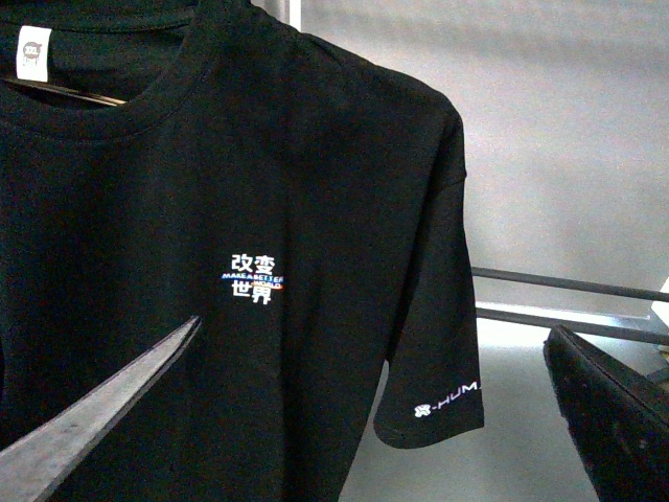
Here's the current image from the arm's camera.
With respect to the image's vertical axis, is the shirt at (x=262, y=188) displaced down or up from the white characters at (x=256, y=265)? up
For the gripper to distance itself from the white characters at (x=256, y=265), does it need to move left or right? right
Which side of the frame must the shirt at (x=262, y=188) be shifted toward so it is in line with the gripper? right
